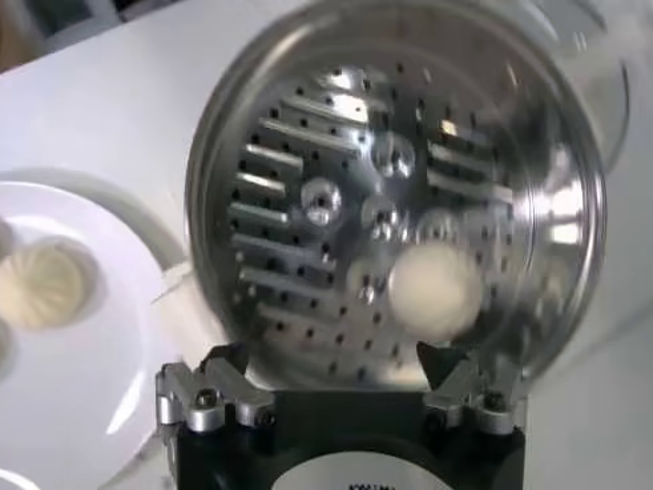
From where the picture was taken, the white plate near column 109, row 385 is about 43.8 centimetres away.
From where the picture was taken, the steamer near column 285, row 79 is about 34.2 centimetres away.
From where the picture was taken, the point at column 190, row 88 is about 47.3 centimetres away.
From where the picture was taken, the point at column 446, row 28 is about 33.2 centimetres away.
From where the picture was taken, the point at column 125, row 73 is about 45.8 centimetres away.
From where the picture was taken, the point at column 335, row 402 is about 15.7 centimetres away.
